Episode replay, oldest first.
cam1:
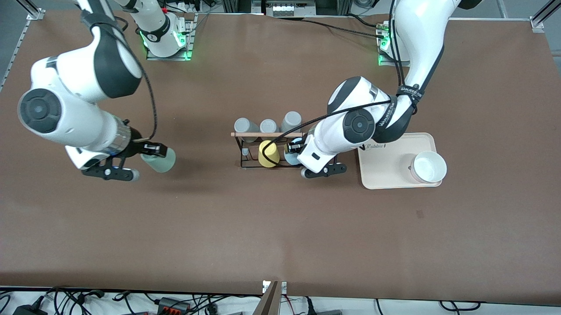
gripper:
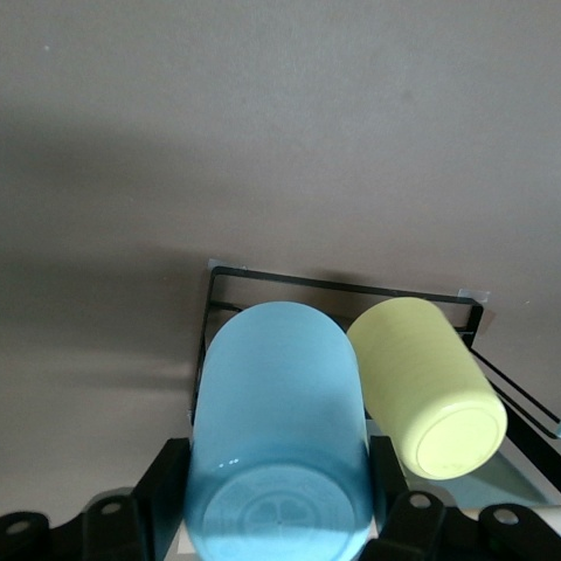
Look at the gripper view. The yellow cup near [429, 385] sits 23 centimetres from the camera.
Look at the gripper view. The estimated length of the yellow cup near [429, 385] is 11 centimetres.
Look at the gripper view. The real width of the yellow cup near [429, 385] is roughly 7 centimetres.
